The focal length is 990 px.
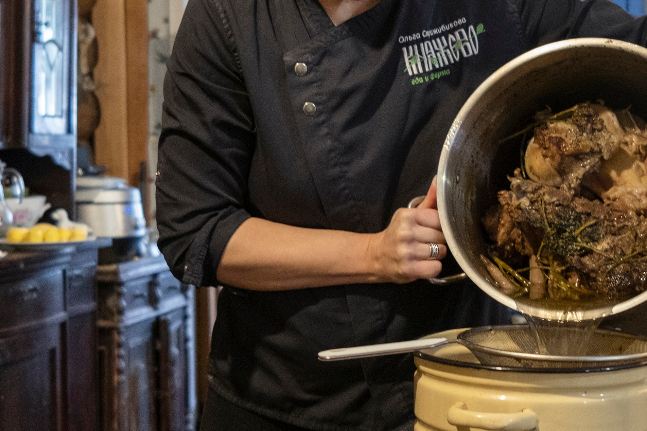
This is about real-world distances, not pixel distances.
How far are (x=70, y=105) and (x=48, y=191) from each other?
318 millimetres

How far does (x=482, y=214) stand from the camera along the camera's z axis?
1122mm

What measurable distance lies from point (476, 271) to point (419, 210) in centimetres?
9

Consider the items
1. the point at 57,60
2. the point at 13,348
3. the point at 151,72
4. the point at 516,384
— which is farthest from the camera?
the point at 151,72

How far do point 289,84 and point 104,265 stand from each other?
7.90 feet

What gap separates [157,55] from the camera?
15.9 feet

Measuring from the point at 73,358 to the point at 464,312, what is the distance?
7.31 feet

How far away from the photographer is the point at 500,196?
3.54 ft

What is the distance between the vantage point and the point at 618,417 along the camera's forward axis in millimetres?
858

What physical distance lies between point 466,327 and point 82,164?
3063 millimetres

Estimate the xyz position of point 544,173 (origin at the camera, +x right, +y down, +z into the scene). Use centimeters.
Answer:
(24, -5, 108)

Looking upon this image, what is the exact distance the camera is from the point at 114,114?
488cm

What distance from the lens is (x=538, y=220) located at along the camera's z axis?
1.02 meters

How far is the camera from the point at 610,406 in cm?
85

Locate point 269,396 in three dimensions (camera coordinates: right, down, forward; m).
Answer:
(-0.07, 0.24, 1.34)

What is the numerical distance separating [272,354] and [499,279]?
42 cm

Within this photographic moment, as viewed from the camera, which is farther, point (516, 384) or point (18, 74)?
point (18, 74)

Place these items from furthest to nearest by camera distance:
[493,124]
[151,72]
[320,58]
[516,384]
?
1. [151,72]
2. [320,58]
3. [493,124]
4. [516,384]

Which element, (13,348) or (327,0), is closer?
(327,0)

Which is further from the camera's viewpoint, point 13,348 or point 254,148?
point 13,348

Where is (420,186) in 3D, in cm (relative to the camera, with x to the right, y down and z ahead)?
(13, -4, 133)

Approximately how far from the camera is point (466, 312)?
1342mm

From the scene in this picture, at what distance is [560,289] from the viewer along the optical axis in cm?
101
